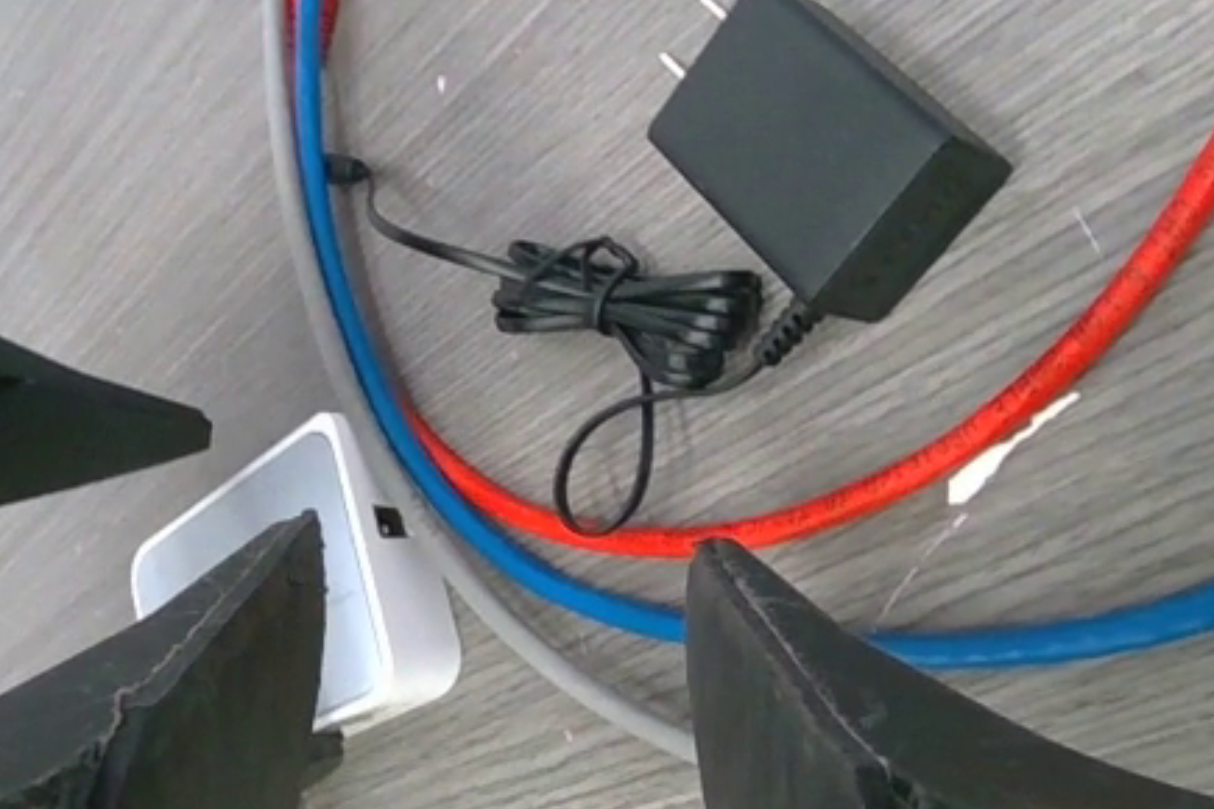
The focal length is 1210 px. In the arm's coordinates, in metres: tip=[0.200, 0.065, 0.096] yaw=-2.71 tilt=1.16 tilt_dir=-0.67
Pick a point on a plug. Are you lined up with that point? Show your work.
Plug: at (816, 143)
Spot straight below the gripper: (863, 548)
Offset right in the image ≈ 0.007 m (measured parallel to the ground, though from here the point appears left of the landing spot)
Offset up in the image ≈ 0.065 m
Image right, in the arm's axes = (cos(yaw), sin(yaw)) = (cos(-2.71), sin(-2.71)) = (-0.908, -0.418)
Image up, in the arm's axes = (-sin(yaw), cos(yaw)) = (0.418, -0.908)
Move = offset right · image right + offset up · image up = 0.007 · (-0.908, -0.418) + 0.065 · (0.418, -0.908) = (0.021, -0.062) m
New position = tip + move = (0.200, 0.065) + (0.021, -0.062) = (0.221, 0.003) m
Length of the move = √(0.021² + (-0.062)²) = 0.065 m
Lined up (within 0.02 m)? 0.065 ≥ 0.02, so no
